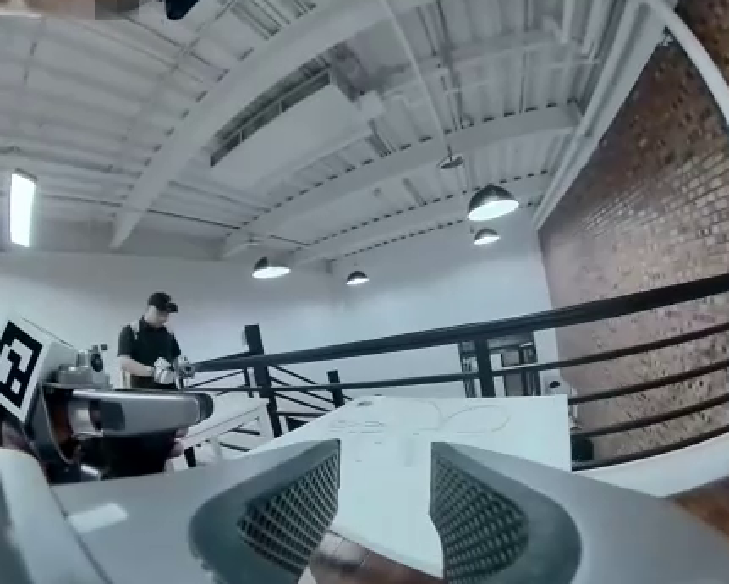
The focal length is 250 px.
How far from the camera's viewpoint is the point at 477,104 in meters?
2.069

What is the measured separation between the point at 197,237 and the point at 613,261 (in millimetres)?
5646

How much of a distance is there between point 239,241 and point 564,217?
5.020 meters

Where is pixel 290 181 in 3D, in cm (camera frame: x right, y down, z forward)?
(-93.3, -137.1, 307.2)

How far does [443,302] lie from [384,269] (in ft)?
5.324

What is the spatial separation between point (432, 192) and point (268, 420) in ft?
12.732

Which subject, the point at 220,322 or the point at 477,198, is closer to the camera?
the point at 477,198

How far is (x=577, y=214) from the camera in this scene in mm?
2606

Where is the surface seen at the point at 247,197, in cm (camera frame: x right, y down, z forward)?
(-152.4, -124.4, 317.1)

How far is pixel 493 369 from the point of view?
0.983 metres

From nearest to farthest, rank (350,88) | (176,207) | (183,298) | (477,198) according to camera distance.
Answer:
(350,88) < (477,198) < (176,207) < (183,298)

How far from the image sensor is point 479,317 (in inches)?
202.20

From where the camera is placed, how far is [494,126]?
2263 millimetres

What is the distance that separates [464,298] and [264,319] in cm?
415.5

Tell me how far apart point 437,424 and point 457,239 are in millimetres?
5390

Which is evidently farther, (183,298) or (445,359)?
(445,359)

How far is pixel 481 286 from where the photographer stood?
5.174 metres

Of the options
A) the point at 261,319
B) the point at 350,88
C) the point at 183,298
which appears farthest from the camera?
the point at 261,319

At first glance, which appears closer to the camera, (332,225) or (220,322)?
(220,322)

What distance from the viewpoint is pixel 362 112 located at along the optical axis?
1.753 m

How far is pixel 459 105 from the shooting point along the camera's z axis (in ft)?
6.910

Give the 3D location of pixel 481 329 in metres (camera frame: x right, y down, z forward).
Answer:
(0.491, 0.152, 0.998)

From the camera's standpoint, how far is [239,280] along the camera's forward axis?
4.473 metres
